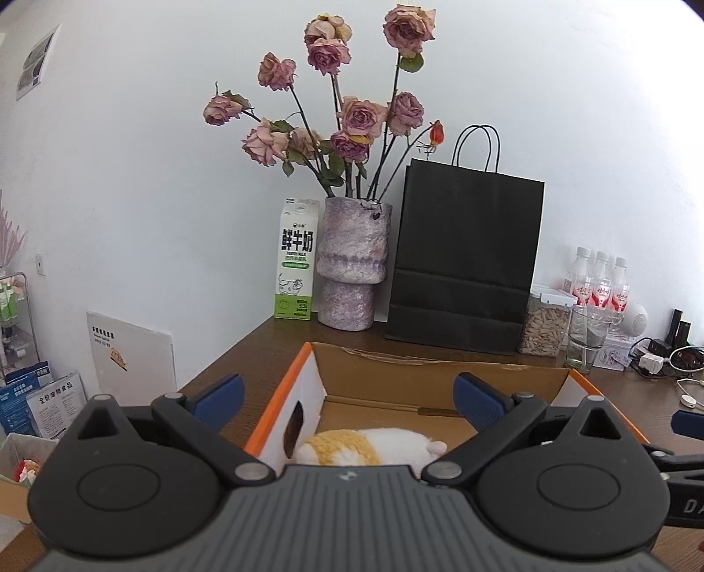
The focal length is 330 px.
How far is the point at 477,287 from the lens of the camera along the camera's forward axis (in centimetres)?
56.9

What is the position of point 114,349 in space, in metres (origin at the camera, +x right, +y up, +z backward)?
(-0.807, -0.189, -0.908)

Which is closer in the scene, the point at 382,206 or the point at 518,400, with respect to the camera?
the point at 518,400

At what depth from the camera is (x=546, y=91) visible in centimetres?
55.0

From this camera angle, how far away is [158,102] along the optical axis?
699 millimetres

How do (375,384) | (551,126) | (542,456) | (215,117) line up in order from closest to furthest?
(542,456)
(375,384)
(215,117)
(551,126)

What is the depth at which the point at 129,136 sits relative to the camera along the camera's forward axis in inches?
28.98

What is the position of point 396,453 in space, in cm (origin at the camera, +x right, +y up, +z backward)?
(3.6, -12.3, -23.2)

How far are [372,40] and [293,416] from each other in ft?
2.52

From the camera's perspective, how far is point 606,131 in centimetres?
53.8

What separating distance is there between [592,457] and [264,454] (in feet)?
0.63

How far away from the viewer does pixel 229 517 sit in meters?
0.04

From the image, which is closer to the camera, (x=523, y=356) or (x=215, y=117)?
(x=215, y=117)

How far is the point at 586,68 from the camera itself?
507 mm

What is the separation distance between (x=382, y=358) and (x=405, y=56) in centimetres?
41.9

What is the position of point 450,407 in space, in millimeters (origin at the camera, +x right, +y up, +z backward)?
(123, -137, -370)

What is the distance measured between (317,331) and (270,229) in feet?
0.90

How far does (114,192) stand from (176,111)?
0.32 m

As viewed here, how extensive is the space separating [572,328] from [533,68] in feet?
1.94

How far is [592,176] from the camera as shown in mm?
574

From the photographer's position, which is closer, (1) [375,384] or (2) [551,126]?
(1) [375,384]

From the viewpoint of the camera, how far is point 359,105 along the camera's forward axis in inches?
17.19

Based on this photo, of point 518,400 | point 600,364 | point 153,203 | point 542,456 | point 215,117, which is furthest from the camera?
point 153,203
